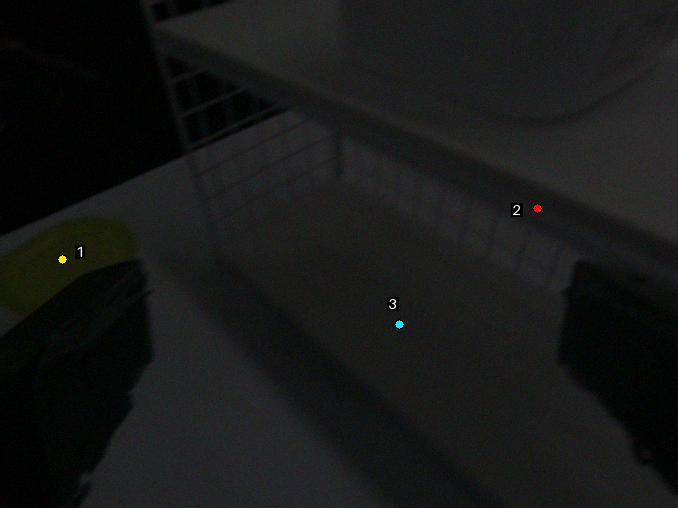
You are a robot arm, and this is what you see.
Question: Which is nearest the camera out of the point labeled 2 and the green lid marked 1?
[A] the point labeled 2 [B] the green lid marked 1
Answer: [A] the point labeled 2

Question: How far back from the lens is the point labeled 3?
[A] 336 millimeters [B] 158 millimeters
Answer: [A] 336 millimeters

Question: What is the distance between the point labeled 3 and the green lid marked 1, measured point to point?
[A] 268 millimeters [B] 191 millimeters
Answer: [A] 268 millimeters

